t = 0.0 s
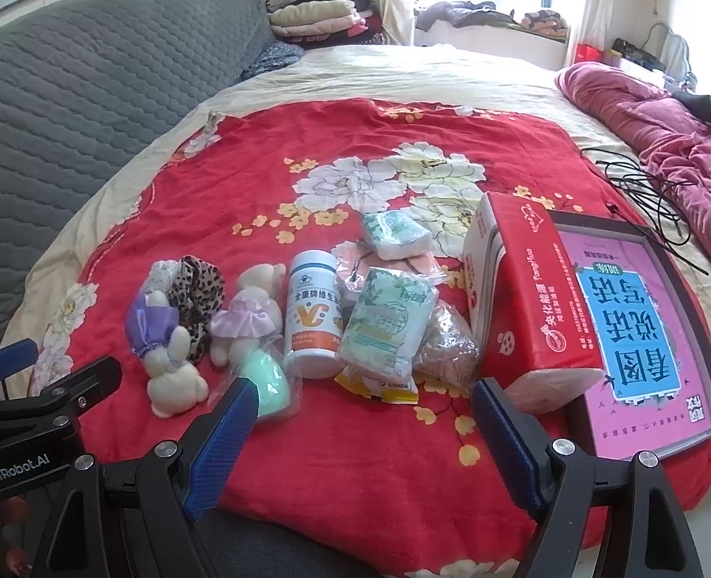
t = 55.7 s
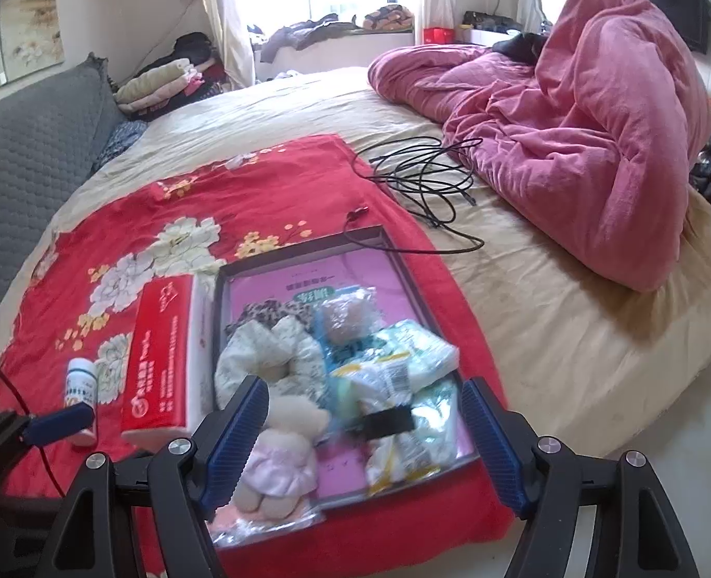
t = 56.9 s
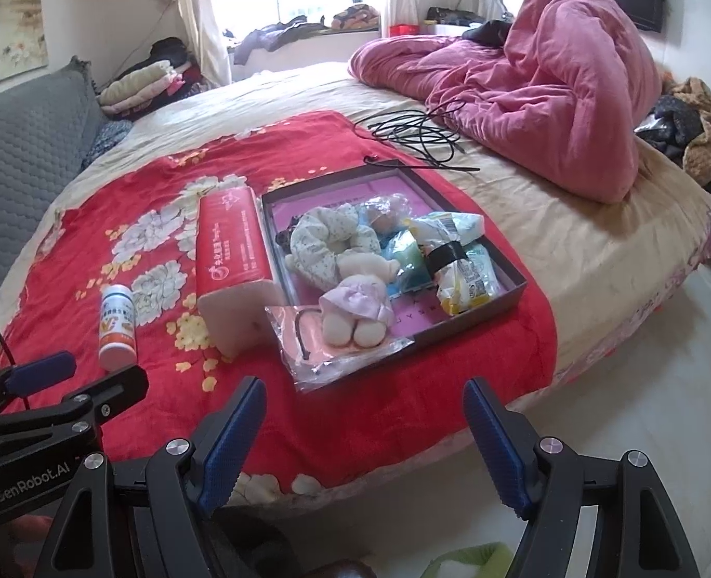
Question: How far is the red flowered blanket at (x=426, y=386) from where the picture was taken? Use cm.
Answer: 27 centimeters.

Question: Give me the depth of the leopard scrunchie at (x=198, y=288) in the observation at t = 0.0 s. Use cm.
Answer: 25 centimeters.

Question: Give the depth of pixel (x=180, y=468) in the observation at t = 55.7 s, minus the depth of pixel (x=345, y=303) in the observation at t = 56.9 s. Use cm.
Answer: -18 centimeters.

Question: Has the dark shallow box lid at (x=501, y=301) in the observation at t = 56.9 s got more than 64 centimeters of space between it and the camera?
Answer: No.

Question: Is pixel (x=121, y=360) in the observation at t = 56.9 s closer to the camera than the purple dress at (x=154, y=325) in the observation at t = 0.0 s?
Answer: No.

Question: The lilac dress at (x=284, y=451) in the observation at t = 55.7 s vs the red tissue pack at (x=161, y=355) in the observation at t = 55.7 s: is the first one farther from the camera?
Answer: No.

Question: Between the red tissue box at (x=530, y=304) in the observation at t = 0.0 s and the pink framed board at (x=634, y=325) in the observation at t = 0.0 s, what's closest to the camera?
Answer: The red tissue box.

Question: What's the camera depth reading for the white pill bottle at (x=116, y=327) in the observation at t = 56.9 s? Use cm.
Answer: 29 centimeters.

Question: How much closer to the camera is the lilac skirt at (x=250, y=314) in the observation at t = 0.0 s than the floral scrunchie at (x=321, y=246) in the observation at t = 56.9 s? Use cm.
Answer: 5 centimeters.

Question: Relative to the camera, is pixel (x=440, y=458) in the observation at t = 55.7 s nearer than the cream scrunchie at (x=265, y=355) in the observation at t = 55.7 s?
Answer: Yes.

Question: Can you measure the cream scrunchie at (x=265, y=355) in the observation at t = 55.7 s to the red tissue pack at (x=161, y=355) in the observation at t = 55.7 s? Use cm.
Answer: 10 centimeters.

